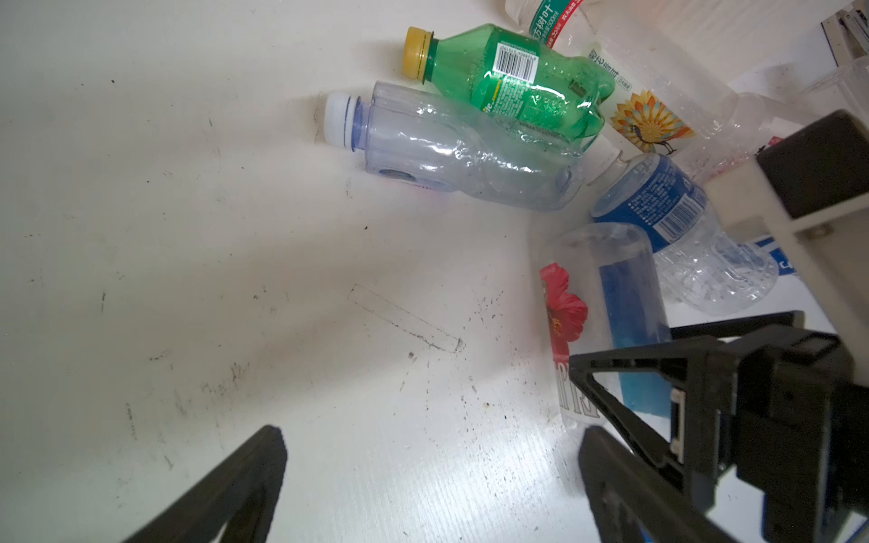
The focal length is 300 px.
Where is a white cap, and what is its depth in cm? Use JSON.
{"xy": [339, 102], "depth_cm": 19.3}
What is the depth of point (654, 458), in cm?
13.4
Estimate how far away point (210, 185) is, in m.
0.206
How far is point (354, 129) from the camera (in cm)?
19.5
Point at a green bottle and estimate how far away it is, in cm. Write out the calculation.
Position in the image: (493, 69)
Endpoints: (406, 38), (597, 107)
Span in pixels = √((597 − 406)² + (107 − 38)²) = 203 px
True span ≈ 14.8 cm
Depth = focal length × true span / span in pixels = 300 × 14.8 / 203 = 21.9 cm
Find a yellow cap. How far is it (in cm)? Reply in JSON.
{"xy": [417, 40], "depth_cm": 21.4}
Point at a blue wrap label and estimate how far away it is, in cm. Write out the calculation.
Position in the image: (665, 208)
Endpoints: (636, 192), (679, 238)
Span in pixels = √((679 − 636)² + (238 − 192)²) = 63 px
True span ≈ 4.4 cm
Depth = focal length × true span / span in pixels = 300 × 4.4 / 63 = 21.0 cm
